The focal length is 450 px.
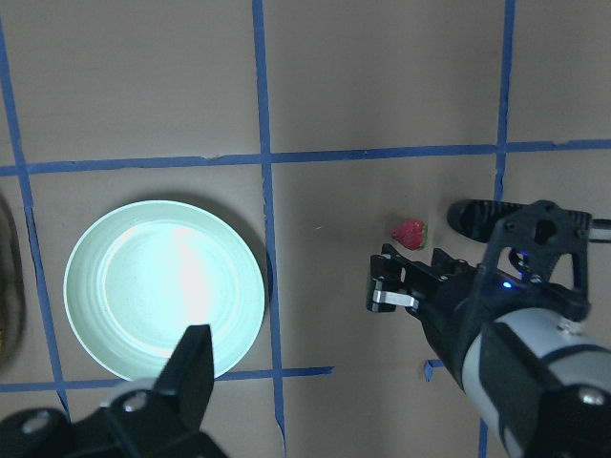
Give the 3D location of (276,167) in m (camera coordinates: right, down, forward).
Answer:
(-0.037, -0.061, 0.451)

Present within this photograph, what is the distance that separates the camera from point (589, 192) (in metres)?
0.473

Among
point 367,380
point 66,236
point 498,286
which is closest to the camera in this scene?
point 498,286

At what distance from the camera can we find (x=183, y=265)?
0.464 meters

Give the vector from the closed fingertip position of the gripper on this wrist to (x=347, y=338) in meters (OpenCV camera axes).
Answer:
(0.027, 0.084, 0.336)

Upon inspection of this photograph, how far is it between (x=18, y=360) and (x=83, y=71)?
1.038 ft

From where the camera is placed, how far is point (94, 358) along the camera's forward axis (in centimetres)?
45.8

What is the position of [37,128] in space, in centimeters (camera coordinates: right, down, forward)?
(-26.8, -9.7, 43.2)

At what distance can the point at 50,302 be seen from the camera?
18.52 inches

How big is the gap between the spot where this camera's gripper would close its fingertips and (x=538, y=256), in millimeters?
153

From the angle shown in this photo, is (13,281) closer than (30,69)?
No

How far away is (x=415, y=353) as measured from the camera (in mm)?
503

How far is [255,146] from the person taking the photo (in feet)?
1.463

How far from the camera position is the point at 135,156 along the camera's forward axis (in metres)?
0.442

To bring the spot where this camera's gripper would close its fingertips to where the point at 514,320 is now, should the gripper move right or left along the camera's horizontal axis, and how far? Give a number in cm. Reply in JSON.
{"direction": "right", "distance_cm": 9.8}

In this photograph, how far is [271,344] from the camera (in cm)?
49.3

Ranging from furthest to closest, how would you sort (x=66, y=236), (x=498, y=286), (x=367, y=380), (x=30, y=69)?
(x=367, y=380)
(x=66, y=236)
(x=30, y=69)
(x=498, y=286)

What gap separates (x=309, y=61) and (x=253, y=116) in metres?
0.076

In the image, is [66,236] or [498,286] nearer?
[498,286]

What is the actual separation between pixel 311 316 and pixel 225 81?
0.259m

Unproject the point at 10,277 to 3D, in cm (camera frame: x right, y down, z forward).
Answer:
(-31.5, 5.2, 46.3)

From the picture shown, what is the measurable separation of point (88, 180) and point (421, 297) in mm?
341

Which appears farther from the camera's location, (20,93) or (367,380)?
(367,380)

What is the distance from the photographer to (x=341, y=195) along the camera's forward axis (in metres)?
0.460

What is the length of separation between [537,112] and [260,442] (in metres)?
0.473

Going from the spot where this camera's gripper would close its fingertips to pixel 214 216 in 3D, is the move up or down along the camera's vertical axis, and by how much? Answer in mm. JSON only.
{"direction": "up", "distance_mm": 50}

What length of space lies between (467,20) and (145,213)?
0.366 meters
